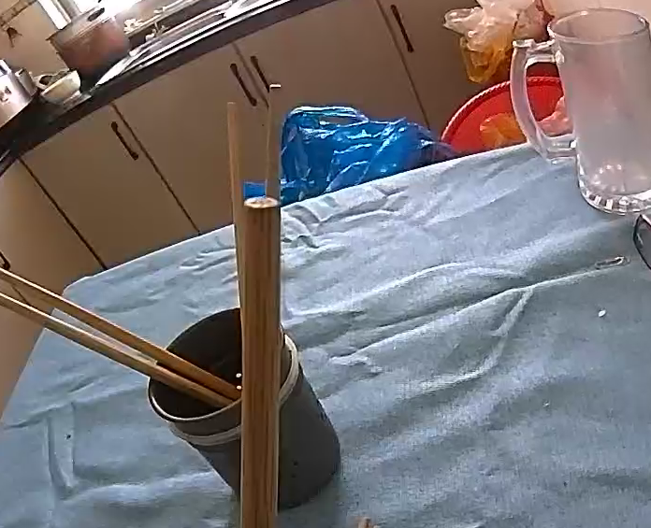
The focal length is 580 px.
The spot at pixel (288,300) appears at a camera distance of 0.487 meters.
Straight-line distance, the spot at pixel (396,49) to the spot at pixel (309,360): 1.138 meters.
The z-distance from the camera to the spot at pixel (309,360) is 0.422 meters.
